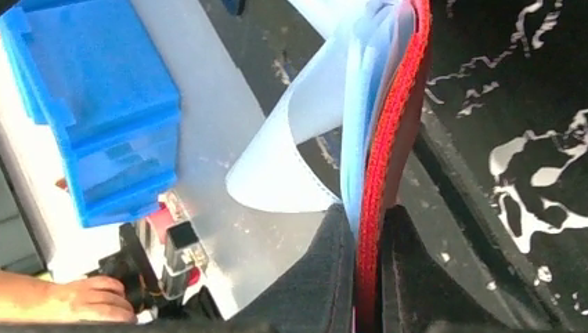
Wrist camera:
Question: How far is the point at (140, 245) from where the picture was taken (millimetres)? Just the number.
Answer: 1006

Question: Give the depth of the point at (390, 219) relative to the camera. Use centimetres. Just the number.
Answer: 12.5

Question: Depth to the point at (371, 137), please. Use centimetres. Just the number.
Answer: 12.0

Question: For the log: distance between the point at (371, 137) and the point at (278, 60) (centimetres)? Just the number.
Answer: 24.2

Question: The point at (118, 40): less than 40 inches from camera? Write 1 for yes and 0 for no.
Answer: 1

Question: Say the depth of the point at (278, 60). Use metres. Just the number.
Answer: 0.354

